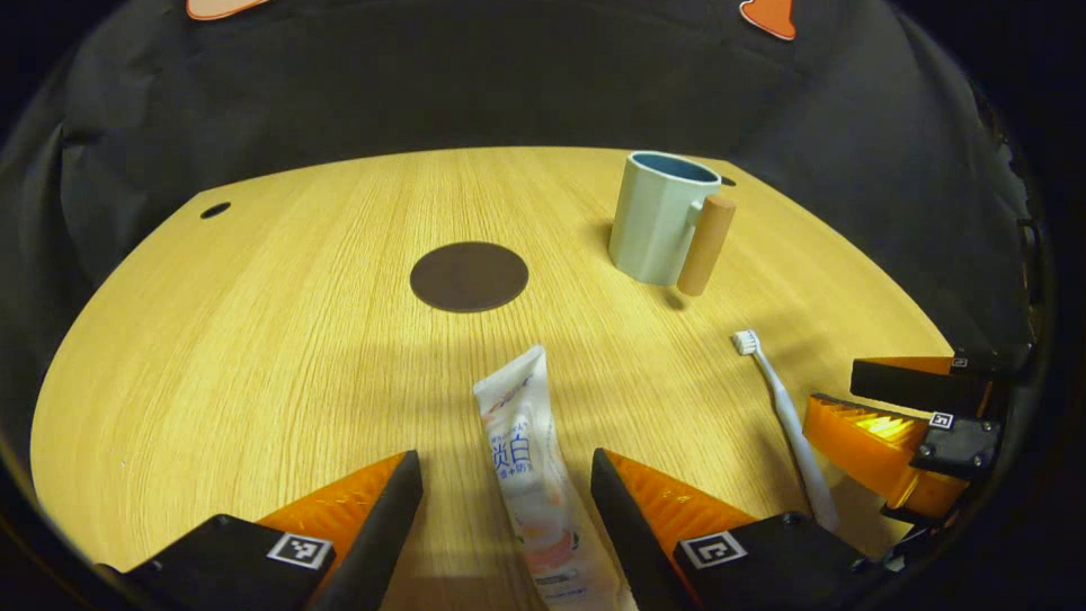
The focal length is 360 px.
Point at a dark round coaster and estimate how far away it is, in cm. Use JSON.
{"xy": [469, 276], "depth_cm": 27.4}
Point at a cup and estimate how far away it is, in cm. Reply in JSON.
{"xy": [662, 218], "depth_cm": 23.5}
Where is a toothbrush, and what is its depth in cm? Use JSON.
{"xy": [786, 423], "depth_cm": 16.6}
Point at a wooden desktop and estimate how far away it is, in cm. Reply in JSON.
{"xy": [257, 366], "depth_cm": 19.8}
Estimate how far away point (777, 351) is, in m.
0.219
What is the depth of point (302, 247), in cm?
30.8
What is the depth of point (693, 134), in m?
0.533
